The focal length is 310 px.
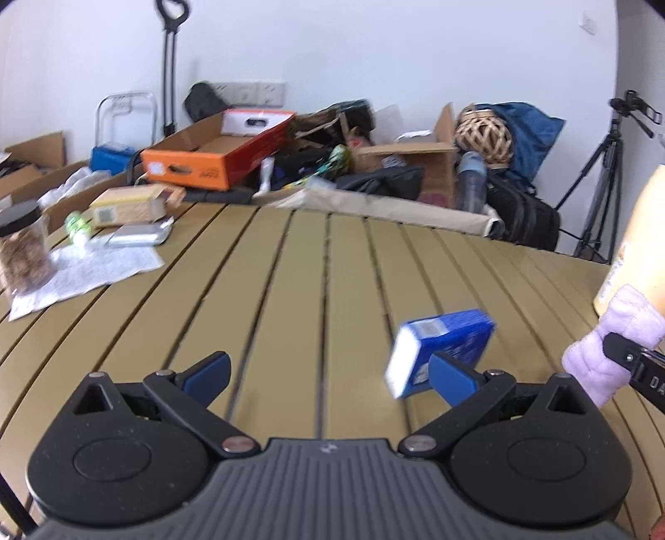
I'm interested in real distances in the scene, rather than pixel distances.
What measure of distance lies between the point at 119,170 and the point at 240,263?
834 mm

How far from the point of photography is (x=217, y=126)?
76.1 cm

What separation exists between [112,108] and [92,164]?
0.248 m

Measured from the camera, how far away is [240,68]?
831 mm

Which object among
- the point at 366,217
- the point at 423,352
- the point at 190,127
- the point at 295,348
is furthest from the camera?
the point at 190,127

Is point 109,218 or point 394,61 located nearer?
point 109,218

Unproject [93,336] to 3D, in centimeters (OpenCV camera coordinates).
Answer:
(-21.3, 5.3, 21.5)

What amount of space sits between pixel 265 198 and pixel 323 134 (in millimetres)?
394

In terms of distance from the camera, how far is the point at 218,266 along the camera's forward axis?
0.340m

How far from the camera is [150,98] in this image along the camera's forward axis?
0.844 meters

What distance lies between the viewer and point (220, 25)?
73.8 centimetres

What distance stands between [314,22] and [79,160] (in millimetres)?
1081

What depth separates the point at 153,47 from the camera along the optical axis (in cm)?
74.5

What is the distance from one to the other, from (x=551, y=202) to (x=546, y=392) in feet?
4.300

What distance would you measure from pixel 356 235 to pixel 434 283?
143mm

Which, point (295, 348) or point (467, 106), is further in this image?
point (467, 106)

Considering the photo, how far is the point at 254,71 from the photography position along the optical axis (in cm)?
84.0

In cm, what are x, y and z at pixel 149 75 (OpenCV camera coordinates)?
(-65.7, -73.1, 80.0)

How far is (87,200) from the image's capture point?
550mm

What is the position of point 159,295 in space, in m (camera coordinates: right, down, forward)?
(-0.172, 0.018, 0.279)

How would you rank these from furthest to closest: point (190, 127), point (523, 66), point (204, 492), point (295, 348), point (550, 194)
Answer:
point (550, 194) → point (523, 66) → point (190, 127) → point (295, 348) → point (204, 492)

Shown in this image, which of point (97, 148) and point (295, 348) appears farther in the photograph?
point (97, 148)

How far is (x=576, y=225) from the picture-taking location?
1.040m
